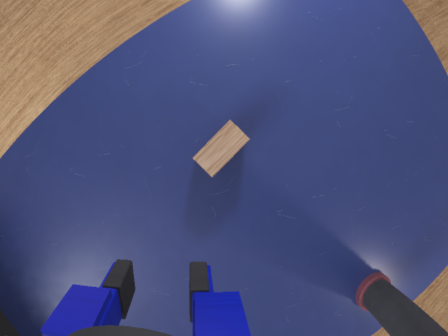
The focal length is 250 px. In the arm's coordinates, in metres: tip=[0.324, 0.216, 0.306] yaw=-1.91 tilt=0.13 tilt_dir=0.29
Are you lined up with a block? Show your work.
Block: at (221, 148)
Going straight down, the gripper lands at: (195, 199)
Gap right in the image: about 0.041 m
Gap up in the image: about 0.087 m
Image right, in the arm's axes = (cos(yaw), sin(yaw)) = (cos(-1.91), sin(-1.91)) = (-0.333, -0.943)
Image up, in the arm's axes = (-sin(yaw), cos(yaw)) = (0.943, -0.333)
Move = gap right * image right + gap up * image up = 0.041 * (-0.333, -0.943) + 0.087 * (0.943, -0.333) = (0.068, -0.068) m
Target = tip + move = (0.324, 0.216) + (0.068, -0.068) = (0.392, 0.148) m
Length of the move = sqrt(0.068^2 + (-0.068)^2) = 0.096 m
Lined up (within 0.02 m)? 0.096 >= 0.02, so no
